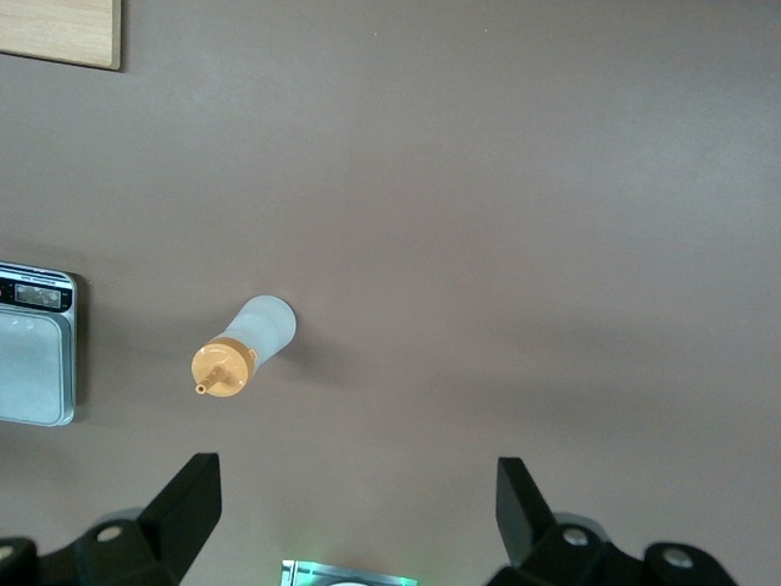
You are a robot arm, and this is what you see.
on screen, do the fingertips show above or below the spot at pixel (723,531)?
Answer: above
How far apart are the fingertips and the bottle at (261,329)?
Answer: 36.2 centimeters
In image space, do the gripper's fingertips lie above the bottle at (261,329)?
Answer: no
